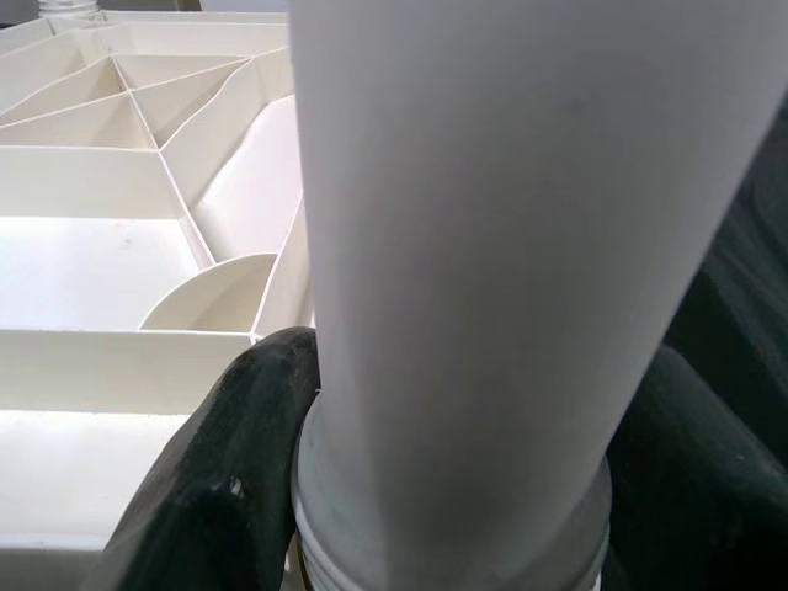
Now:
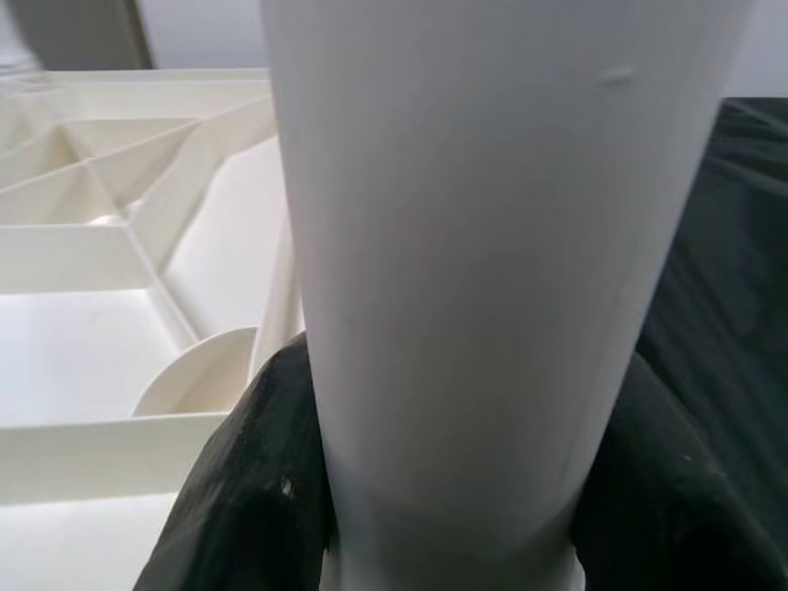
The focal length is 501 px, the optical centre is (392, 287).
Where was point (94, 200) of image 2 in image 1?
[134, 127]
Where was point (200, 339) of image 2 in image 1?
[218, 261]
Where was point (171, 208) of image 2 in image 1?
[208, 141]
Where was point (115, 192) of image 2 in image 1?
[155, 122]
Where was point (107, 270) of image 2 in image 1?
[138, 192]
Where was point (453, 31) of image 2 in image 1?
out of view
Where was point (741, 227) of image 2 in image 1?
out of view
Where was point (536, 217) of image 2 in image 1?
out of view
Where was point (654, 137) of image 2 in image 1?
out of view
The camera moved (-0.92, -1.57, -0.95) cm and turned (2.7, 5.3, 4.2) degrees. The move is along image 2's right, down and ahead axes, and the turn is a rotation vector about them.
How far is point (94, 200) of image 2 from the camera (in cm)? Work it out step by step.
Same point in image 1: (134, 127)
Lens distortion: small
Corrected for the turn = (134, 127) rotated by (-2.7, -5.3, -4.2) degrees = (65, 166)
Parallax in y = 166 - 200 = -34 px
Pixels from centre = 166 - 287 = -121 px
Depth = (focal length * move down - pixels from centre * move ahead) / parallax = (501 * (-1.57) - (-121) * (-0.95)) / (-34) = (-786.57 - 114.95) / (-34) = -901.52 / (-34) = 26.5 cm
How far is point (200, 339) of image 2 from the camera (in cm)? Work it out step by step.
Same point in image 1: (218, 261)
Lens distortion: small
Corrected for the turn = (218, 261) rotated by (-2.7, -5.3, -4.2) degrees = (164, 299)
Parallax in y = 299 - 339 = -40 px
Pixels from centre = 299 - 287 = 12 px
Depth = (focal length * move down - pixels from centre * move ahead) / parallax = (501 * (-1.57) - 12 * (-0.95)) / (-40) = (-786.57 - (-11.4)) / (-40) = -775.17 / (-40) = 19.4 cm
